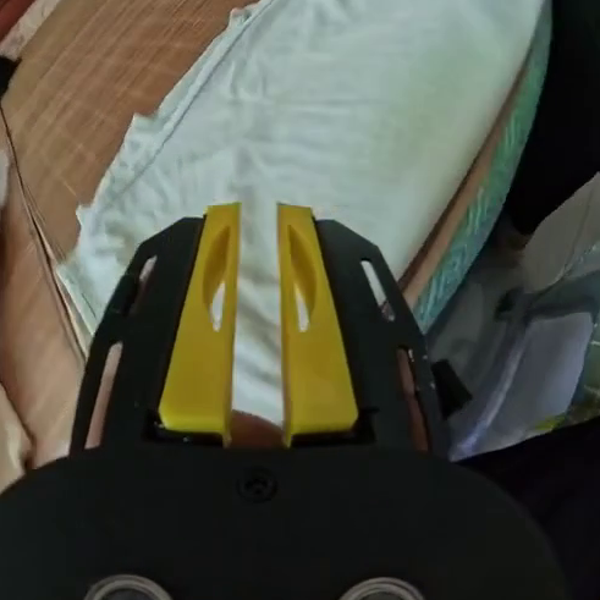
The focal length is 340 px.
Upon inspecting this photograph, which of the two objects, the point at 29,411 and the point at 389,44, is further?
the point at 29,411

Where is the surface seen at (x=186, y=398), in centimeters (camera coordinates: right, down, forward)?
(-2.3, 2.1, 6.9)

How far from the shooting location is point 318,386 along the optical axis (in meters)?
0.075

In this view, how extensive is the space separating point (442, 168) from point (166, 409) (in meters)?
0.285

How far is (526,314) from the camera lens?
702 millimetres

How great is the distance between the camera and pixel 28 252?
574mm

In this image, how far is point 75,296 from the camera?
0.455m

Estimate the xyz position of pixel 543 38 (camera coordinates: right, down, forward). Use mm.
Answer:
(287, -263, 260)

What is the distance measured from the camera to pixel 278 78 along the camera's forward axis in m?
0.387

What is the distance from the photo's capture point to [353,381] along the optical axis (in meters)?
0.076

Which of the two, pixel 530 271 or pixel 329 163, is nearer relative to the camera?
pixel 329 163

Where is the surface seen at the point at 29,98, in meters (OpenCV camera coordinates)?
(-0.993, -0.693, 0.868)

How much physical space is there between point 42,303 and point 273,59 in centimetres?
56.4

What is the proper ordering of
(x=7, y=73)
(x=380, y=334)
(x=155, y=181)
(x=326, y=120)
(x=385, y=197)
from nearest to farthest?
(x=380, y=334), (x=385, y=197), (x=326, y=120), (x=155, y=181), (x=7, y=73)

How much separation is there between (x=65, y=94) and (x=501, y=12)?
1045 millimetres

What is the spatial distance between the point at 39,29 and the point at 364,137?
2282 millimetres

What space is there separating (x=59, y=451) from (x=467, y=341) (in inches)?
37.92

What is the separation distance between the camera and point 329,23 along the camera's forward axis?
0.373 metres

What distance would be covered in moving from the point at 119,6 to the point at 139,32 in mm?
371

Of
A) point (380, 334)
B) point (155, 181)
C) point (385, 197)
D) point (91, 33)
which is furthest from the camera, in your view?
point (91, 33)

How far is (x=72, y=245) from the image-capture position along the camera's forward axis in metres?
0.508

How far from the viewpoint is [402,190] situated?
0.279 meters

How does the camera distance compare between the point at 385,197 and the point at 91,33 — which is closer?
the point at 385,197
